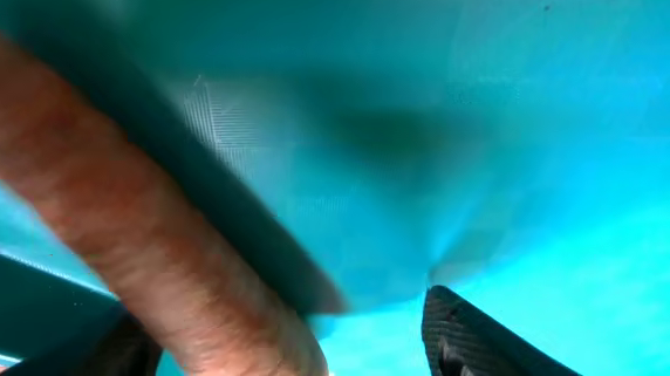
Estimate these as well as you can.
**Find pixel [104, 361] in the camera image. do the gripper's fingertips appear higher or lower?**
Higher

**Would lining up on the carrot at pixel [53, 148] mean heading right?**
No

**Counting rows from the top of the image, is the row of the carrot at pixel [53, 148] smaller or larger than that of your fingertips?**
Smaller

